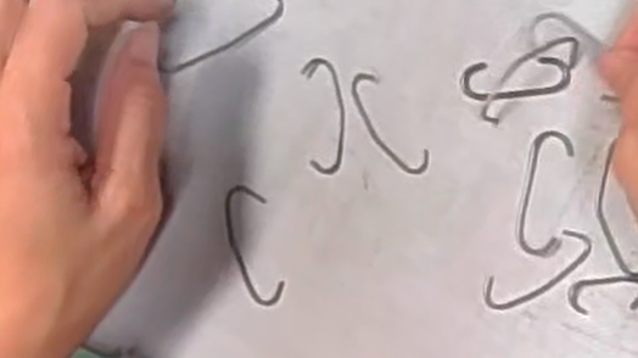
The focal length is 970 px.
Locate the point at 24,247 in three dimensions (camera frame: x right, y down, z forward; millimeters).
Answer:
(-83, 19, 275)

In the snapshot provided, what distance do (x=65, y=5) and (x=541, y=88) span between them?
0.552ft

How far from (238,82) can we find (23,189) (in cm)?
9.6

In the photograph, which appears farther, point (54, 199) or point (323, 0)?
point (323, 0)

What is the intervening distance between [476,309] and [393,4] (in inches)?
4.34

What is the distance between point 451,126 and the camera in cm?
34.2

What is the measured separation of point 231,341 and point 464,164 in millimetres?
100

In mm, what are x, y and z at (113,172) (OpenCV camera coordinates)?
(-61, -2, 287)

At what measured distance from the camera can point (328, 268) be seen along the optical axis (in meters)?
0.333

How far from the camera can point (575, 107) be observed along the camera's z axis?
34.6cm

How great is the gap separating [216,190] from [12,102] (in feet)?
0.277

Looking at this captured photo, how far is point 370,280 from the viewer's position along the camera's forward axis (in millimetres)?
334

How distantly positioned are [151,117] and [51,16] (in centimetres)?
4.4

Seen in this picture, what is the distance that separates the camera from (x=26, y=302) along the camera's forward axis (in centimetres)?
28.0

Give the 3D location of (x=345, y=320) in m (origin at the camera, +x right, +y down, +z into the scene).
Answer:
(0.009, 0.047, 0.331)

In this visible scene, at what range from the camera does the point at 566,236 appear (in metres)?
0.341

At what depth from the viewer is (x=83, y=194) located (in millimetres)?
281

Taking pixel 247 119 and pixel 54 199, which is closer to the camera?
pixel 54 199

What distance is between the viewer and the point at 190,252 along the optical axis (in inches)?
12.91

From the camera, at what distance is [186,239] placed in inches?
12.92
